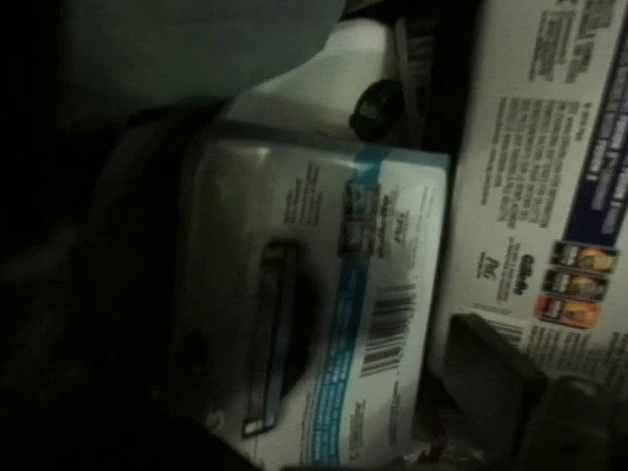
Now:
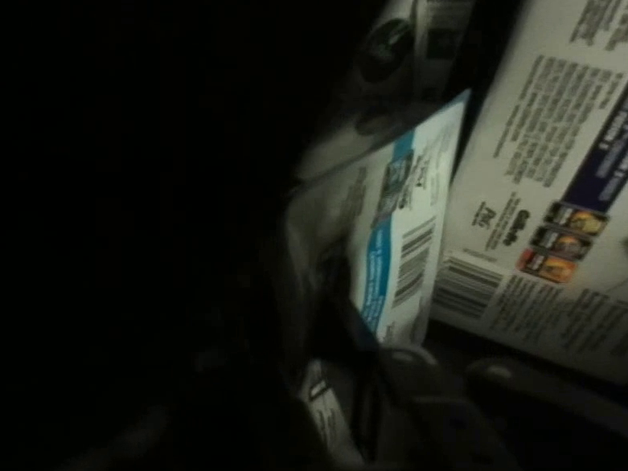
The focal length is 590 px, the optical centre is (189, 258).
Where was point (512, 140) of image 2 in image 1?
[496, 185]
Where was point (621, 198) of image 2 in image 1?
[626, 228]
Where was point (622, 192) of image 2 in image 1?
[625, 222]
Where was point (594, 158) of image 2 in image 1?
[585, 191]
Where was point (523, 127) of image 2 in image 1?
[504, 170]
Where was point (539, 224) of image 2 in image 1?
[547, 268]
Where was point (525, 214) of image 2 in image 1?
[529, 259]
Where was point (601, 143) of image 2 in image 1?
[588, 175]
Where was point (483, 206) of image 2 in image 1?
[484, 256]
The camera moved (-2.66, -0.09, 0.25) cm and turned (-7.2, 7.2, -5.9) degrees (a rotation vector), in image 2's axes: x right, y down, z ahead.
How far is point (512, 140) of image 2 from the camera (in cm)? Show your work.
Match in image 1: (496, 185)
Lens distortion: small
With the camera's turn undone = (496, 185) rotated by (7.2, -7.2, 5.9) degrees = (421, 142)
Parallax in x = 421 - 512 = -91 px
Pixels from centre = 421 - 189 = 232 px
Depth = (focal length * move right - pixels from centre * move ahead) / parallax = (590 * (-2.66) - 232 * 0.25) / (-91) = (-1569.4 - 58) / (-91) = -1627.4 / (-91) = 17.9 cm
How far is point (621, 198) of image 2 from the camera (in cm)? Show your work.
Match in image 1: (626, 228)
Lens distortion: small
With the camera's turn undone = (626, 228) rotated by (7.2, -7.2, 5.9) degrees = (528, 197)
Parallax in x = 528 - 621 = -93 px
Pixels from centre = 528 - 189 = 339 px
Depth = (focal length * move right - pixels from centre * move ahead) / parallax = (590 * (-2.66) - 339 * 0.25) / (-93) = (-1569.4 - 84.75) / (-93) = -1654.15 / (-93) = 17.8 cm
